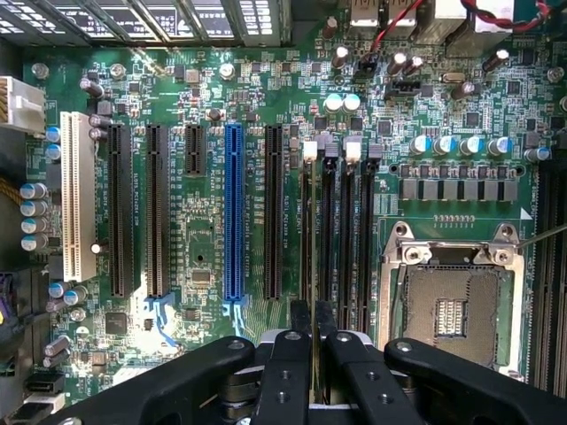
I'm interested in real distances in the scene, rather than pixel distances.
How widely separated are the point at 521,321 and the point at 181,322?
0.187 m

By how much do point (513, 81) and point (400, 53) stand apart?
0.212 ft

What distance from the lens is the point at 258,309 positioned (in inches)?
7.57

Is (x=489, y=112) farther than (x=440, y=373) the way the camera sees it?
Yes

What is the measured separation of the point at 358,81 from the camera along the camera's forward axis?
0.184 meters

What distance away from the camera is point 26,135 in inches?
7.42

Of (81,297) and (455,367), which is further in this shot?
(81,297)

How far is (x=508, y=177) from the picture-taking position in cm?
18.5

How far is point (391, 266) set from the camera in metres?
0.187

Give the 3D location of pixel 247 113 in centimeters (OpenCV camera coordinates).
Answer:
(-1.9, -5.5, 18.6)

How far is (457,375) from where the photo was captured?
0.085 meters

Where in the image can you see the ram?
(314, 258)

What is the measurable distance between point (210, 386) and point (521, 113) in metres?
0.199

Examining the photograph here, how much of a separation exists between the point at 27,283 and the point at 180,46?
0.147 metres

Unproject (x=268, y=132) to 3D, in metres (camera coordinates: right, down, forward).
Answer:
(-0.007, -0.043, 0.179)

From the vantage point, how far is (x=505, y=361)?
0.189 m

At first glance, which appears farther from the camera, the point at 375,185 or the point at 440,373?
the point at 375,185

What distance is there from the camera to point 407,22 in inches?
6.50
